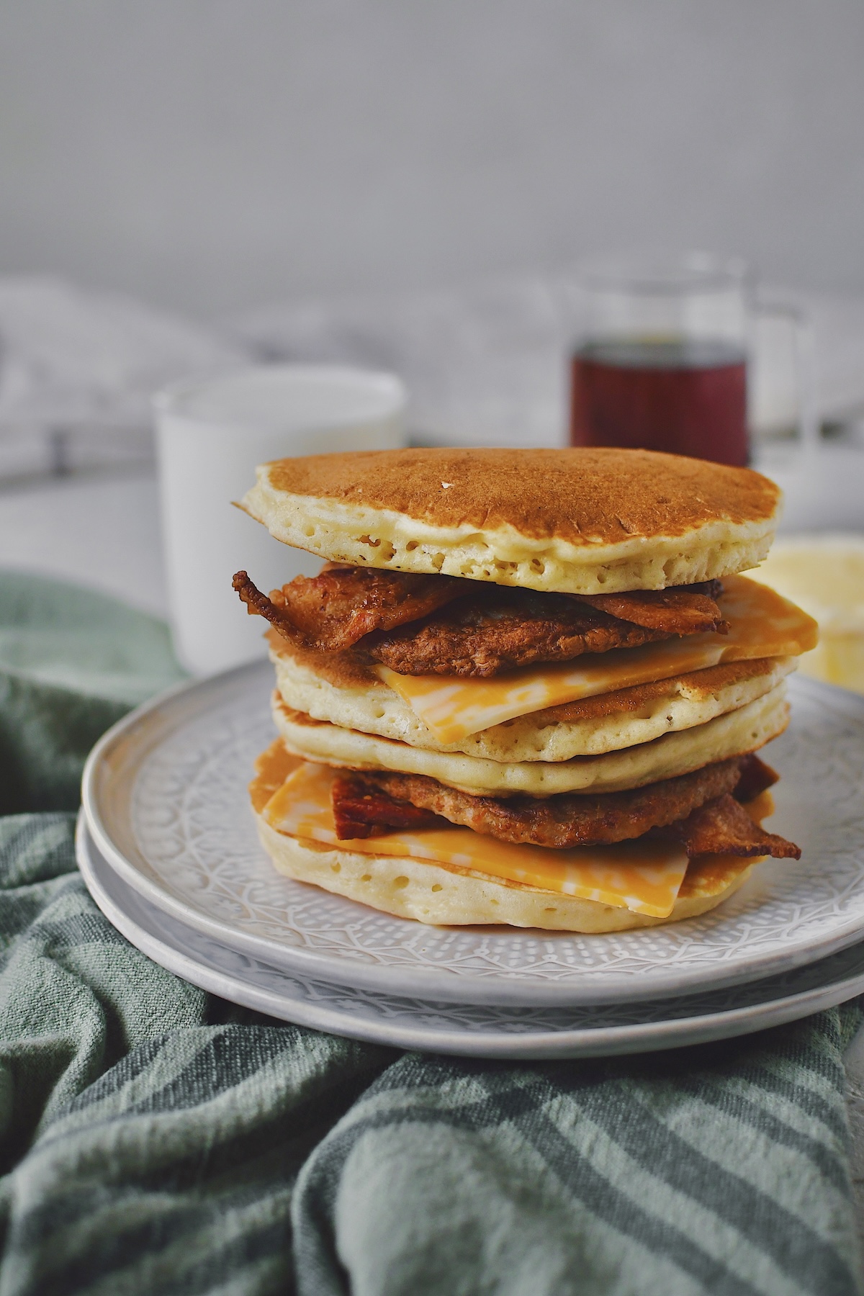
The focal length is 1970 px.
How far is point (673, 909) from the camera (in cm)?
39.4
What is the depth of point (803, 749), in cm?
47.6
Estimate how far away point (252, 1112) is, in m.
0.349
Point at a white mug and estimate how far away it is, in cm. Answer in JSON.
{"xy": [225, 473], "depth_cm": 55.0}
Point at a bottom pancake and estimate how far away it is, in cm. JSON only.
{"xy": [463, 881], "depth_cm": 39.8}
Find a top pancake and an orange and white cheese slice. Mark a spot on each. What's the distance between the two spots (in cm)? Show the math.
Top pancake: pixel (525, 515), depth: about 38.0 cm
Orange and white cheese slice: pixel (610, 669), depth: about 39.6 cm
Gap across the image: about 3.5 cm
Depth gap = 39.6 - 38.0 = 1.6 cm
Distance = sqrt(gap across the image^2 + depth gap^2) = sqrt(3.5^2 + 1.6^2) = 3.8 cm
